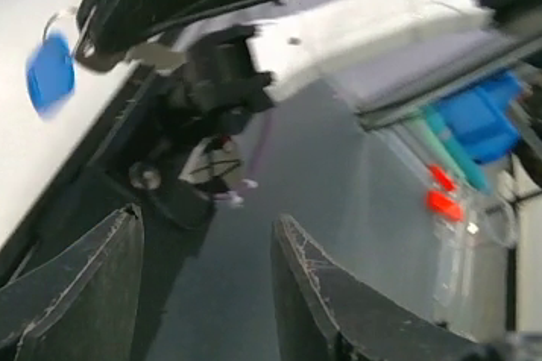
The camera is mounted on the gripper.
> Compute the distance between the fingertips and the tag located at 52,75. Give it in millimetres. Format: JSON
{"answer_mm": 90}
